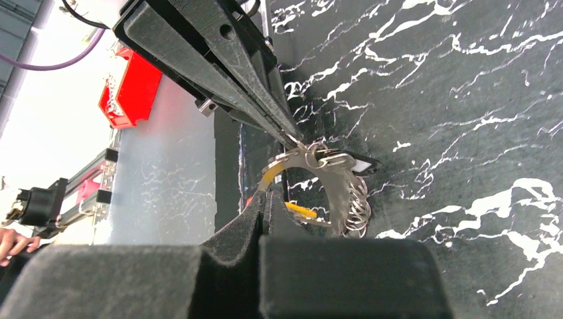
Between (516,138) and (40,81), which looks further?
(40,81)

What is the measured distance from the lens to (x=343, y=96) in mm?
321

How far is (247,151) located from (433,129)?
0.237 m

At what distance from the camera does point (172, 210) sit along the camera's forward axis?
1.559 ft

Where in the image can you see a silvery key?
(335,157)

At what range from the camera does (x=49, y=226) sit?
31.03 inches

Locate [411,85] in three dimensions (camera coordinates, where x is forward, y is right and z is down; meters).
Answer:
(0.273, 0.124, -0.073)

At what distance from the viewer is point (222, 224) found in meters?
0.383

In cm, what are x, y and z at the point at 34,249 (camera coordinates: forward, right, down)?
(79.6, -69.3, 24.3)

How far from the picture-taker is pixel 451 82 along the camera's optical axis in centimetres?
25.1

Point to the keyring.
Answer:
[341, 189]

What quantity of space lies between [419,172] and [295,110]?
171mm

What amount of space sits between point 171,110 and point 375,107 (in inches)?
17.35

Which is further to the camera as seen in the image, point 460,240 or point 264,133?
point 264,133

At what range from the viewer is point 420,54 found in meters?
0.276

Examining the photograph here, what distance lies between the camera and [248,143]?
40.5 cm

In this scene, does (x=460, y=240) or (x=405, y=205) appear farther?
(x=405, y=205)

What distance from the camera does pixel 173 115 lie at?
0.574 metres

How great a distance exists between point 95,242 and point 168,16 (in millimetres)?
658
